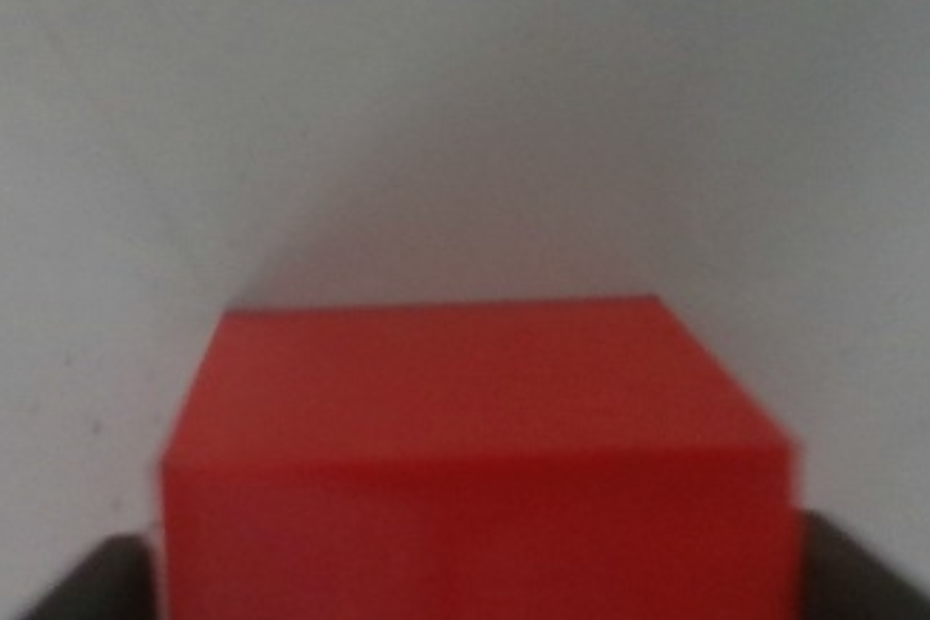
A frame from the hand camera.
Operator: How far are the gripper fingertips from the red cube?
Robot: Approximately 2.1 cm.
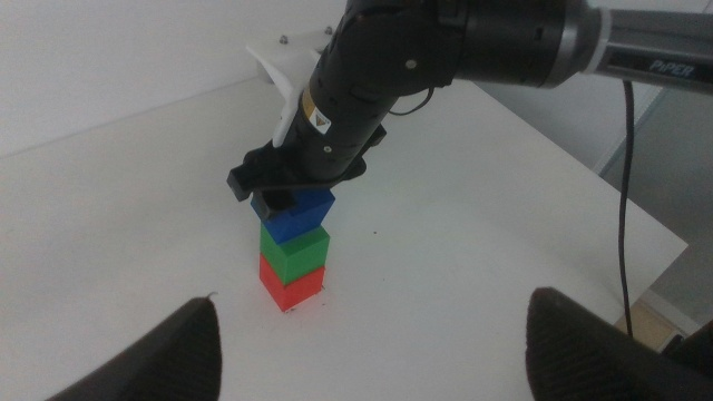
Operator: How far are the gripper fingertips from the green cube?
Robot: Approximately 36.5 cm.
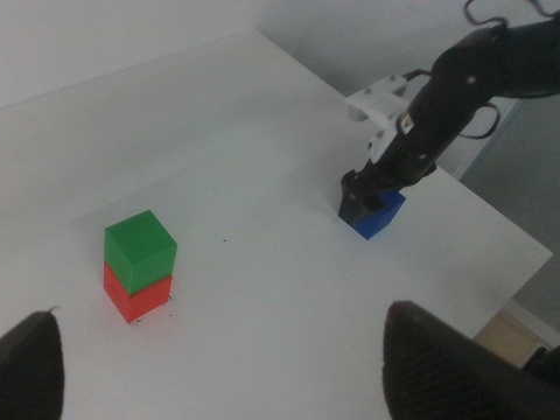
Operator: How far are the gripper fingertips from the green cube?
Robot: Approximately 36.6 cm.
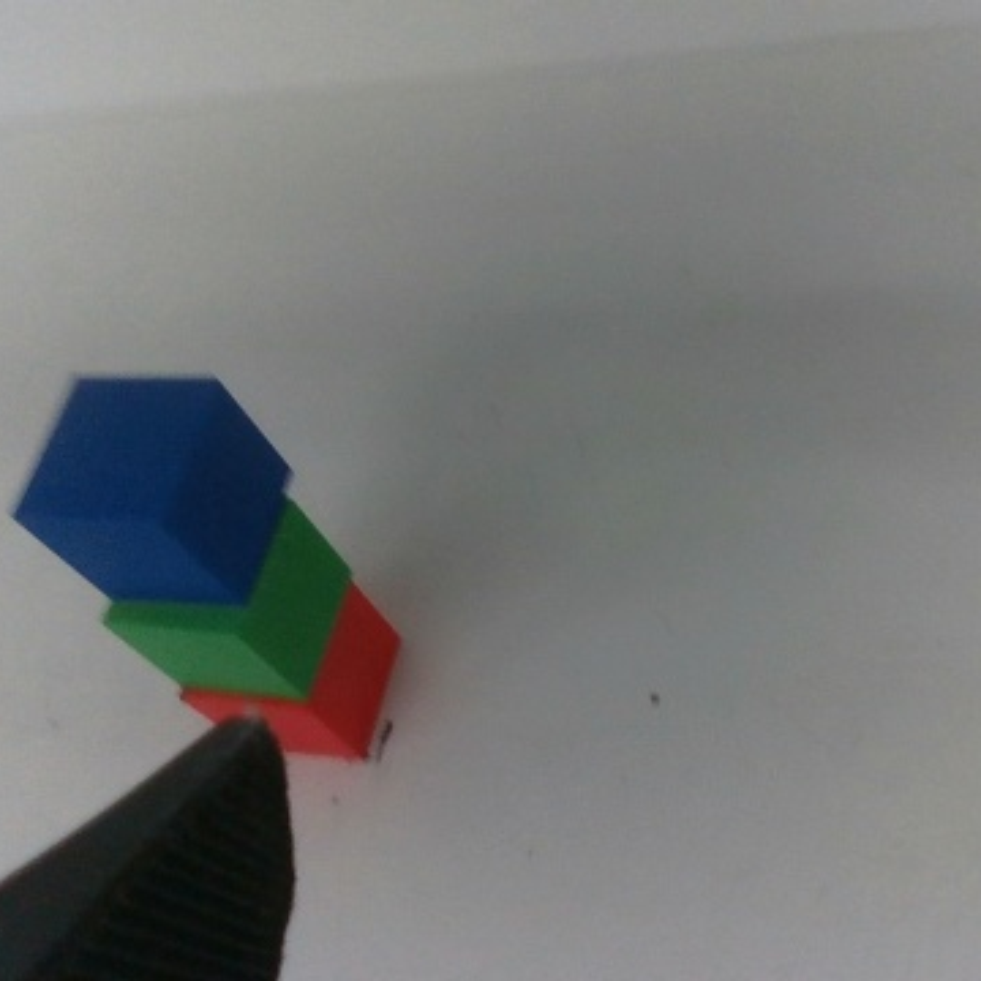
Operator: How far are the gripper fingertips from the green cube?
Robot: Approximately 28.8 cm.
